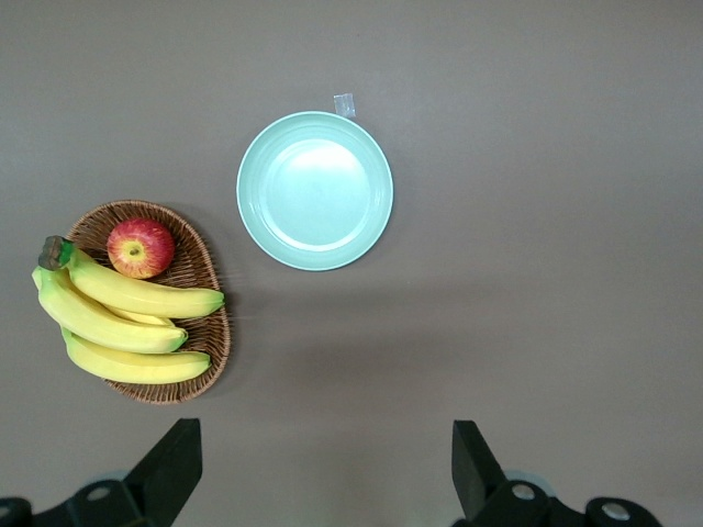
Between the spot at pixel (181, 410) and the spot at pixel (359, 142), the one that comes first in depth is the spot at pixel (359, 142).
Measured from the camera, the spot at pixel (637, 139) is 537 millimetres away.
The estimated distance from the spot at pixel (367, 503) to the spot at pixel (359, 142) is 519 millimetres.
